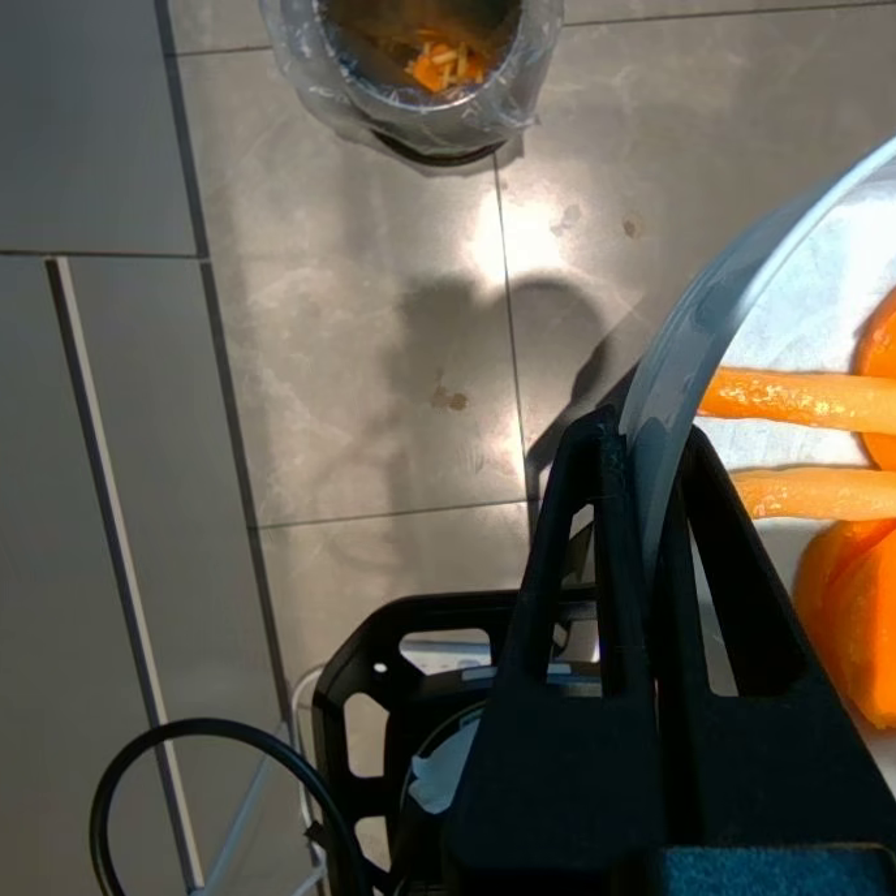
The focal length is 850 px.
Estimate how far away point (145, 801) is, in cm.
71.2
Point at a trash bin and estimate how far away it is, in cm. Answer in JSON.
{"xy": [429, 102], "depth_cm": 76.9}
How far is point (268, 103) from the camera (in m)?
1.02
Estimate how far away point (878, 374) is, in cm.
22.0
